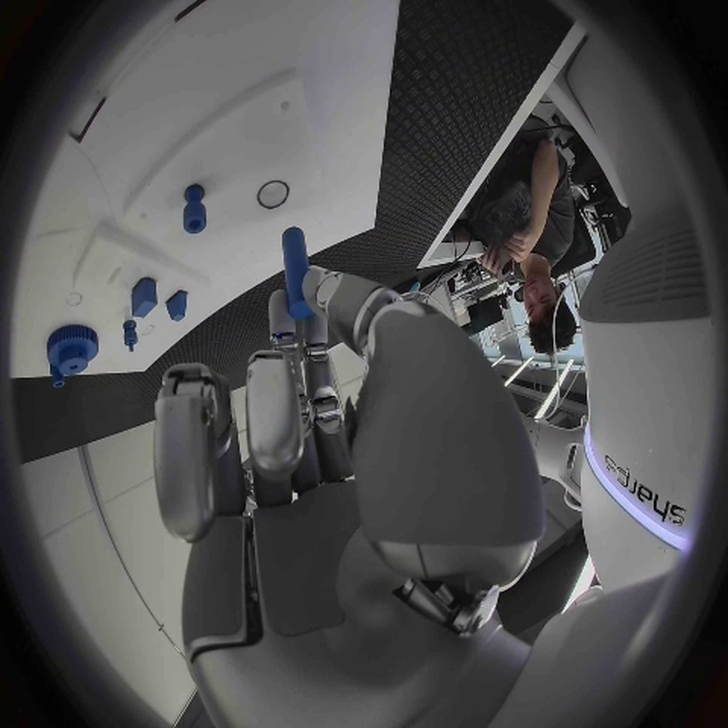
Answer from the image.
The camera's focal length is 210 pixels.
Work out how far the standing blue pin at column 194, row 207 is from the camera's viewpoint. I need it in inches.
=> 2.9 inches
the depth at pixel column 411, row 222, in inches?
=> 9.7 inches
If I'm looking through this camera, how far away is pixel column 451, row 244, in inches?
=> 19.7 inches
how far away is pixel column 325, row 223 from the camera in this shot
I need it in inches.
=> 6.9 inches
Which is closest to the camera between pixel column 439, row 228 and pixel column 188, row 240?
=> pixel column 188, row 240
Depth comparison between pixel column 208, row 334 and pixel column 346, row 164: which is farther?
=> pixel column 208, row 334
